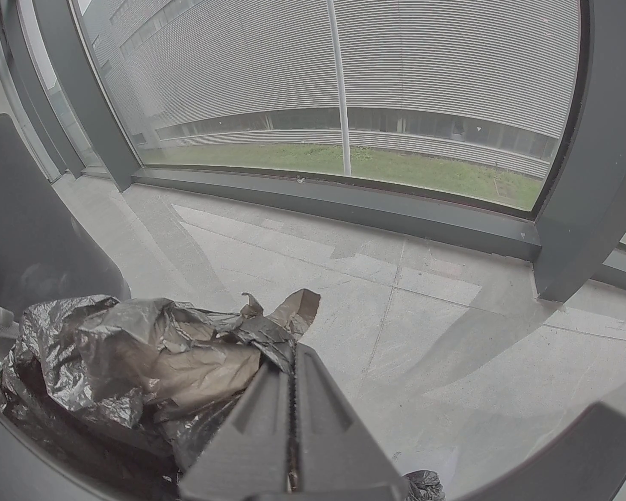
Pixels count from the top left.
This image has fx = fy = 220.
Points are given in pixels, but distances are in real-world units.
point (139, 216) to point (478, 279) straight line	90.3 centimetres
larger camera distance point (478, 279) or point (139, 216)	point (139, 216)
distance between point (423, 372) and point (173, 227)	62.7 centimetres
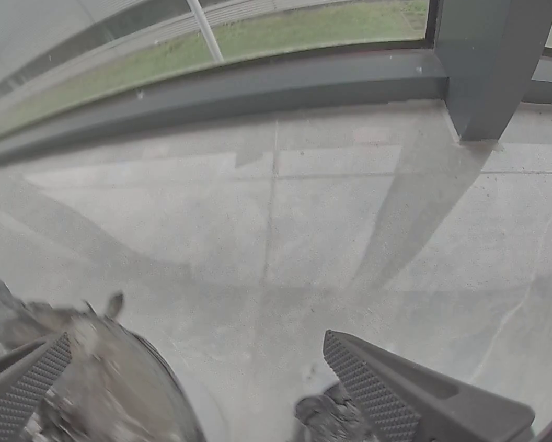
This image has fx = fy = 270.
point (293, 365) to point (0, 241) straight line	65.2 centimetres
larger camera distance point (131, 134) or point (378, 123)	point (131, 134)
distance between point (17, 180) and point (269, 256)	68.1 centimetres
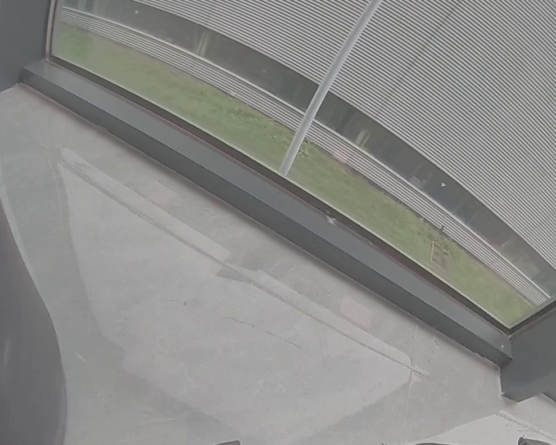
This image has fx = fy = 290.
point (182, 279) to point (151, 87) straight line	42.1 centimetres
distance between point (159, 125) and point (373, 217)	44.9 centimetres
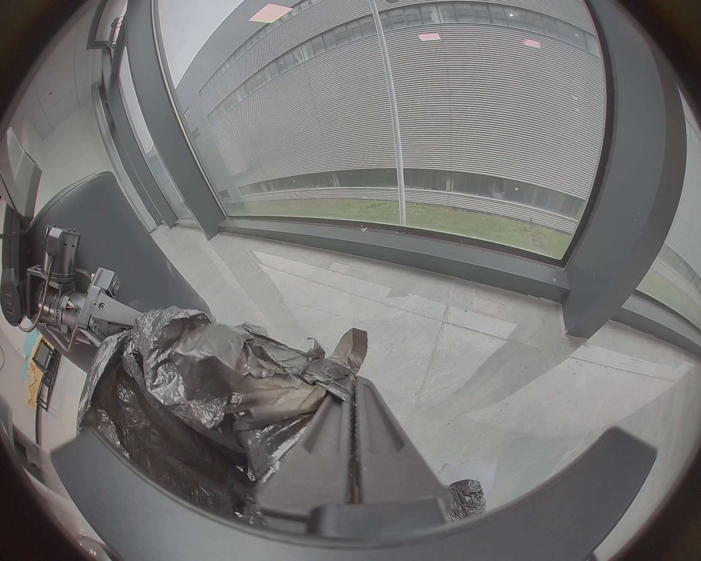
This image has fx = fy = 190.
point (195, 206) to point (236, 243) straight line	35.9 centimetres
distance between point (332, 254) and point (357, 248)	8.1 centimetres
